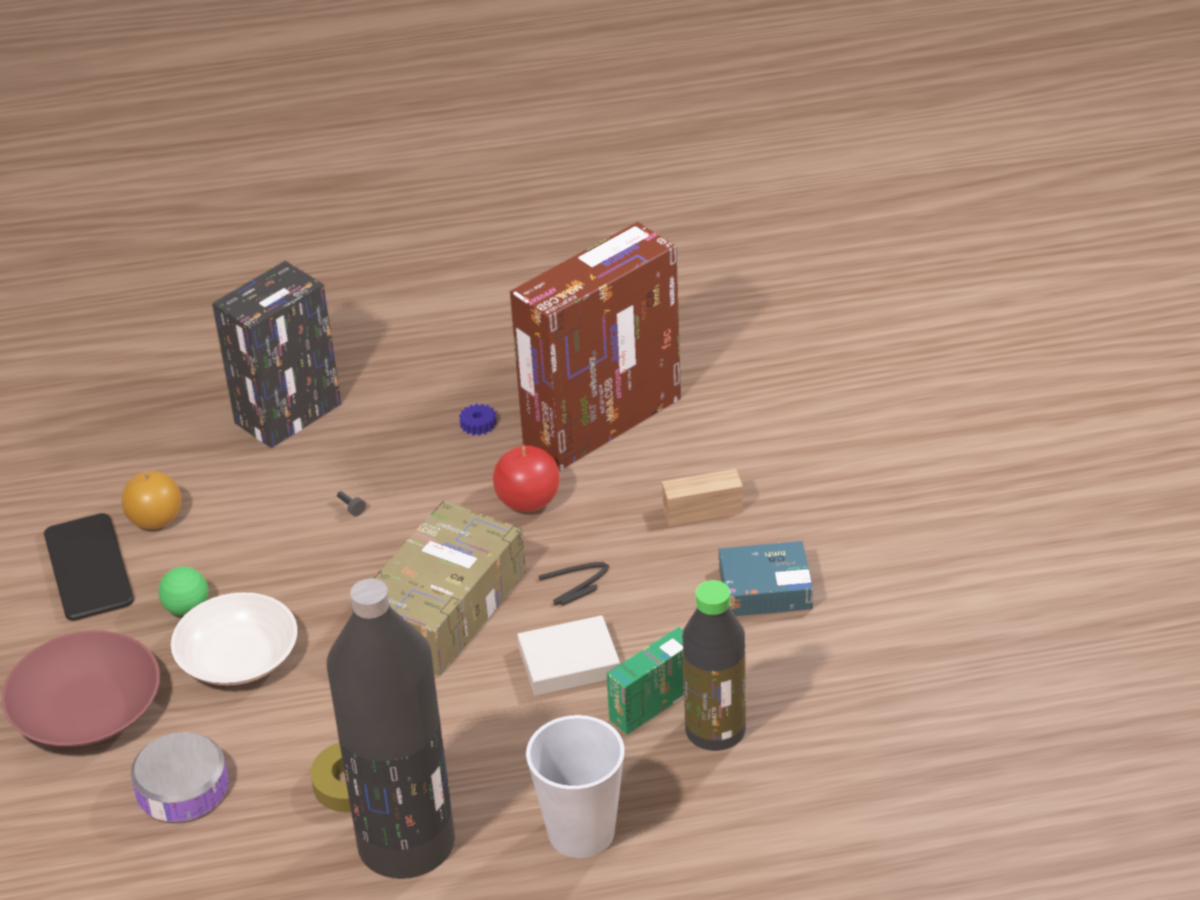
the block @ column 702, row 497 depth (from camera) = 2.45 m
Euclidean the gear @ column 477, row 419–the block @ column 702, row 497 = 0.28 m
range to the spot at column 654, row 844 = 2.15 m
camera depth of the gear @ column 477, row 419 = 2.59 m
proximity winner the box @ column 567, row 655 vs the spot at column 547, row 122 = the box @ column 567, row 655
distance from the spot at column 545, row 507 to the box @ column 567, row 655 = 0.24 m
